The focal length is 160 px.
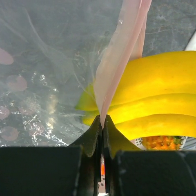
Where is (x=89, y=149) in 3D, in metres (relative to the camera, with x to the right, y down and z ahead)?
(-0.004, 0.024, 0.075)

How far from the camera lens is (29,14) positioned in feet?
0.802

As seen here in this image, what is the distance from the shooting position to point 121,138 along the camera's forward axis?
9.2 centimetres

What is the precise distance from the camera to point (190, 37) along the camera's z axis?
0.457 m

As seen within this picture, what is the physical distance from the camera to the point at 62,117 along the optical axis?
0.327 metres

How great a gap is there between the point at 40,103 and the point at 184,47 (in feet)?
1.410

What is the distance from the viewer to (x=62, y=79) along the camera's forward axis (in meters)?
0.303

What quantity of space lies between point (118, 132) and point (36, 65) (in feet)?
0.733

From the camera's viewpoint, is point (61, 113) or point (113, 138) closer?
point (113, 138)

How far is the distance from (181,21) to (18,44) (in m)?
0.404

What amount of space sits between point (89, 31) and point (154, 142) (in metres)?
0.327

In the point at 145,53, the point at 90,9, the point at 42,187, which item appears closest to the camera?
the point at 42,187

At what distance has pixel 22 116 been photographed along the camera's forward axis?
295 millimetres

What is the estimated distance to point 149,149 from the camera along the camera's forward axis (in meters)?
0.442

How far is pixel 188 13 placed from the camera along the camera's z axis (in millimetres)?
418

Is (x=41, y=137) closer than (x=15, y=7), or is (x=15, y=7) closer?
(x=15, y=7)

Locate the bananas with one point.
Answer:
(168, 102)

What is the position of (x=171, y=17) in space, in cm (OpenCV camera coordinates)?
(18.5, -20.3, 39.1)
